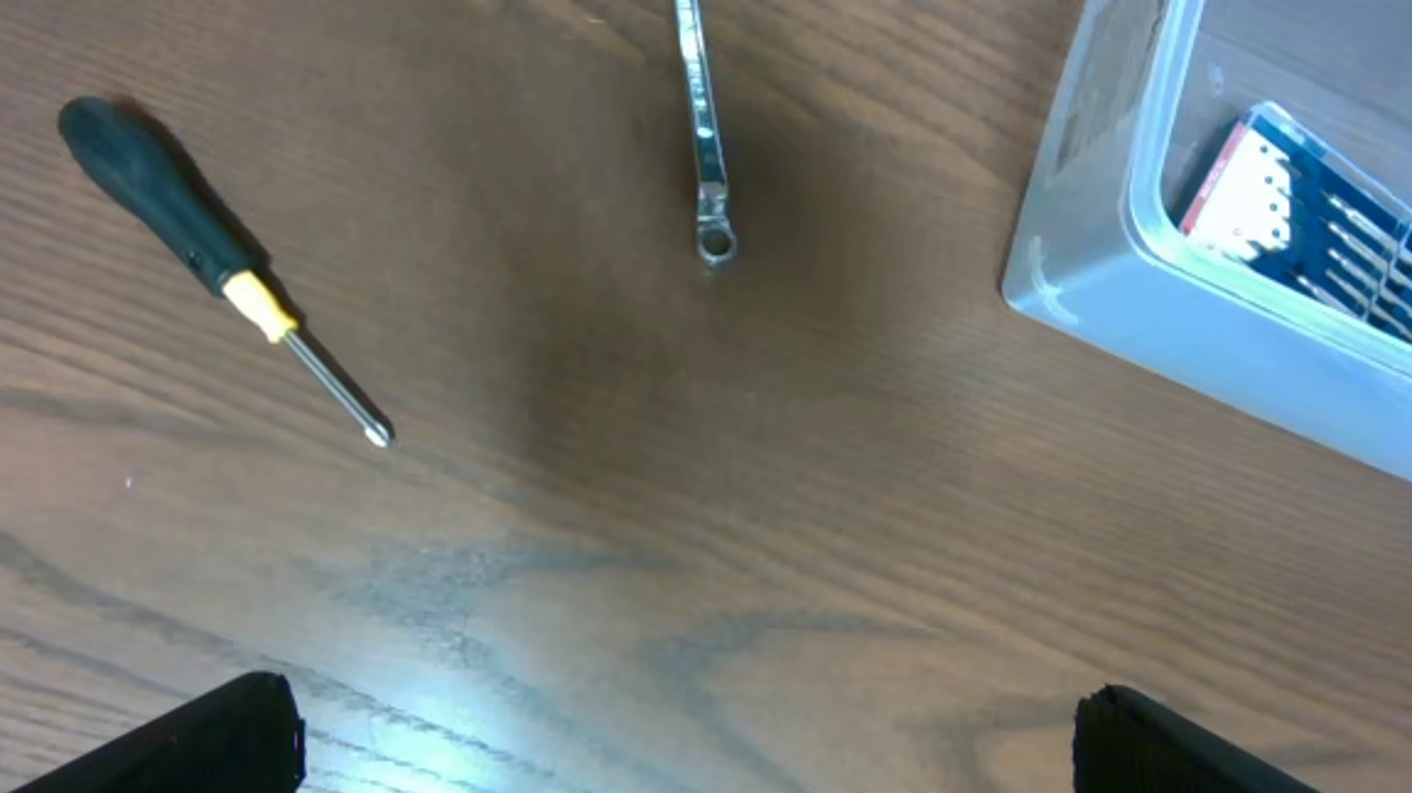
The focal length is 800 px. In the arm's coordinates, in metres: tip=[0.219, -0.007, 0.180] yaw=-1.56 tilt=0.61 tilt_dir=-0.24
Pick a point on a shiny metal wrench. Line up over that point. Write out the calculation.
Shiny metal wrench: pixel (715, 234)
Going straight down, the gripper lands at: (590, 606)
Offset right in the image ≈ 0.042 m
Offset up in the image ≈ 0.139 m
Image right, in the arm's axes = (cos(yaw), sin(yaw)) = (cos(-1.56), sin(-1.56)) = (0.011, -1.000)
Image up, in the arm's axes = (-sin(yaw), cos(yaw)) = (1.000, 0.011)
Move = offset right × image right + offset up × image up = 0.042 × (0.011, -1.000) + 0.139 × (1.000, 0.011) = (0.139, -0.040) m
Target = tip + move = (0.219, -0.007) + (0.139, -0.040) = (0.358, -0.047) m
Distance to move = √(0.139² + (-0.040)²) = 0.145 m
Lined up before the move (within 0.02 m)? 0.145 ≥ 0.02, so no
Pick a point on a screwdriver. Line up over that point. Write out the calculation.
Screwdriver: pixel (121, 150)
Going straight down, the gripper lands at: (590, 606)
Offset right in the image ≈ -0.158 m
Offset up in the image ≈ 0.148 m
Image right, in the arm's axes = (cos(yaw), sin(yaw)) = (cos(-1.56), sin(-1.56)) = (0.011, -1.000)
Image up, in the arm's axes = (-sin(yaw), cos(yaw)) = (1.000, 0.011)
Move = offset right × image right + offset up × image up = -0.158 × (0.011, -1.000) + 0.148 × (1.000, 0.011) = (0.146, 0.160) m
Target = tip + move = (0.219, -0.007) + (0.146, 0.160) = (0.365, 0.153) m
Distance to move = √(0.146² + 0.160²) = 0.217 m
Lined up before the move (within 0.02 m)? 0.217 ≥ 0.02, so no
